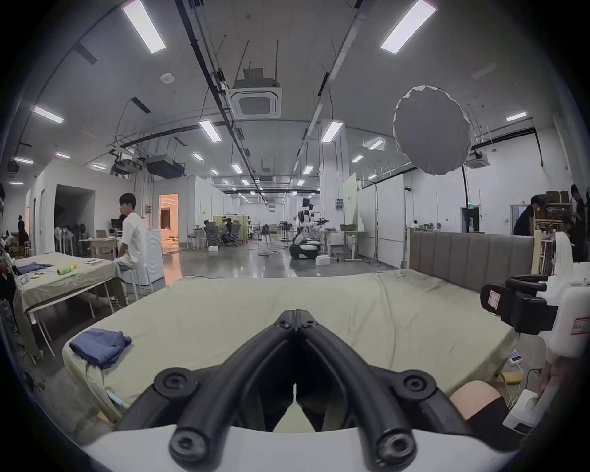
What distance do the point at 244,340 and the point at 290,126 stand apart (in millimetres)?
8103

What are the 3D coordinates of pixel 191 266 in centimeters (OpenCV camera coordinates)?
(-239.6, 68.8, 355.0)

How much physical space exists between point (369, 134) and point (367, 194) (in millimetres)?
5200

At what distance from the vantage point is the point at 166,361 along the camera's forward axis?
33.1 centimetres

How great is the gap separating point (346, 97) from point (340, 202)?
3.94 m

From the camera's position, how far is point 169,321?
1.841 feet

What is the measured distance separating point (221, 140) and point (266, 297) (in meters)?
5.22

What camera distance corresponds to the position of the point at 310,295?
3.108ft

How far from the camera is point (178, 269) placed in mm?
3227

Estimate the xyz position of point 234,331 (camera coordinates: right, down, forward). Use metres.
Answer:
(-0.227, 0.353, 0.563)

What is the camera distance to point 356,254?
4.67 meters

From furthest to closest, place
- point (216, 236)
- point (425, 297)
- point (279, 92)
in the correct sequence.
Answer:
point (216, 236) > point (279, 92) > point (425, 297)

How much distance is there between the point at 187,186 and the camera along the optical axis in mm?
6445

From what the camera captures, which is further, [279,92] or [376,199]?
[376,199]

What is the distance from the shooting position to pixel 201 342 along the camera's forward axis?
468mm

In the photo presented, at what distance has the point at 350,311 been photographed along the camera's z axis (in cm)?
72.5

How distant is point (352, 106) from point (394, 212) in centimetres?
484.2

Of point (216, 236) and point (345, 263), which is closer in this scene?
point (345, 263)

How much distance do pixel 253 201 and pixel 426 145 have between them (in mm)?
7902

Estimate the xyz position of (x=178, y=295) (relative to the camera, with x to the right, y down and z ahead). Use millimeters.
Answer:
(-687, 348, 845)

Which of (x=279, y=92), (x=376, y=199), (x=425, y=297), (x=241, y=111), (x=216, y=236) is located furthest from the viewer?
(x=216, y=236)

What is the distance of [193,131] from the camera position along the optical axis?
6.14 m

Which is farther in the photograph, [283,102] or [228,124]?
[283,102]
